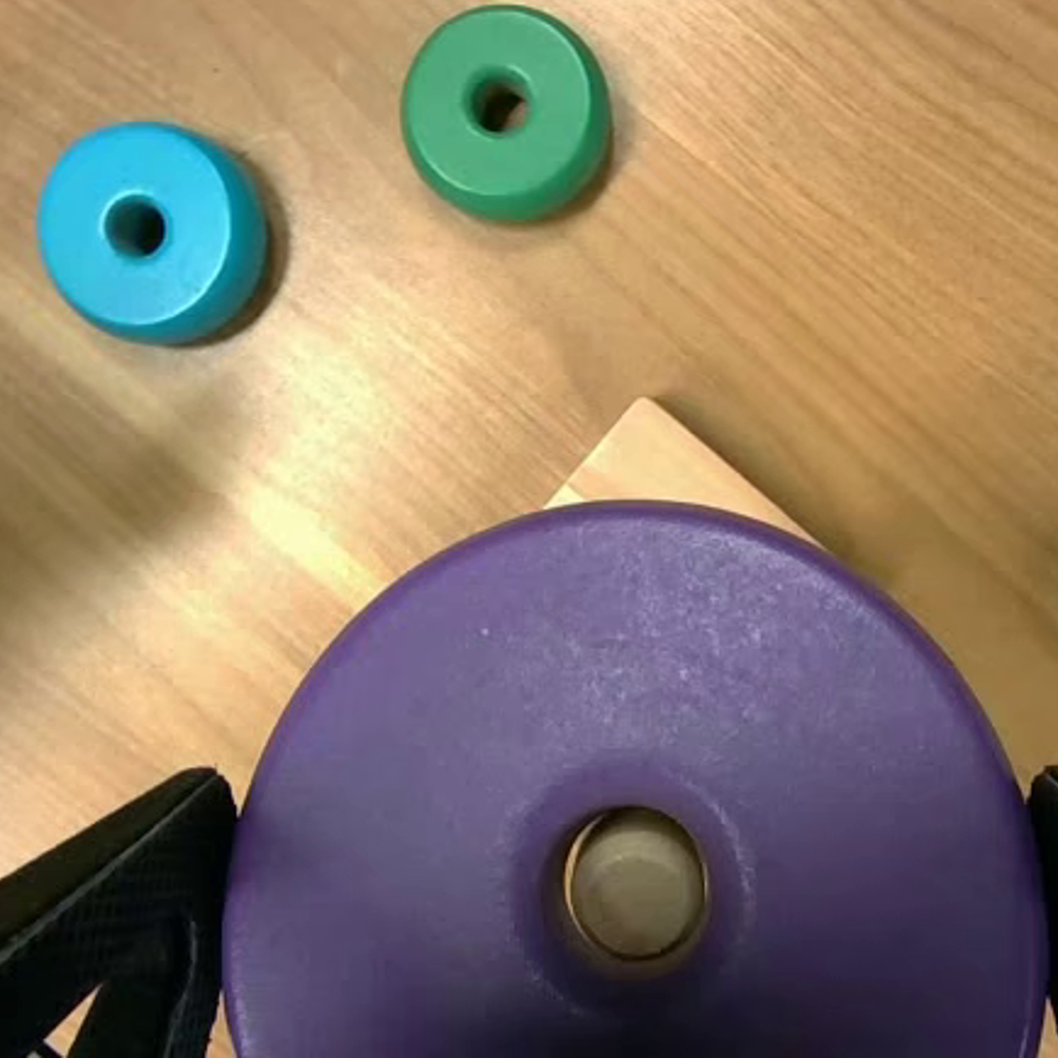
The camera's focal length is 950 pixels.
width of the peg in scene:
0.5 inches
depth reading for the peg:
3.5 inches
